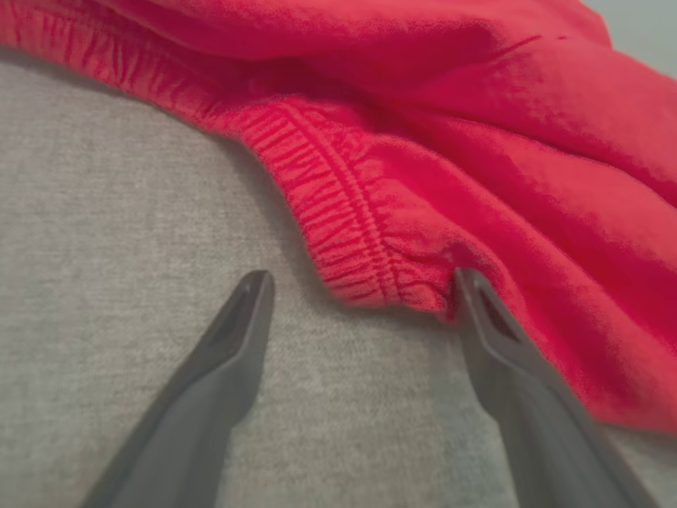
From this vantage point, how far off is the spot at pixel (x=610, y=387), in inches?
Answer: 3.9 in.
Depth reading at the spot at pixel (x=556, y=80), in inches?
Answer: 4.2 in.
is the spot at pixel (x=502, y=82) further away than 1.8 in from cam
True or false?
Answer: True.
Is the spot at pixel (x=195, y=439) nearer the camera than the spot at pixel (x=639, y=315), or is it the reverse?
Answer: The spot at pixel (x=195, y=439).
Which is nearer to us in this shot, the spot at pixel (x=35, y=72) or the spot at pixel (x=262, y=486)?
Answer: The spot at pixel (x=262, y=486).
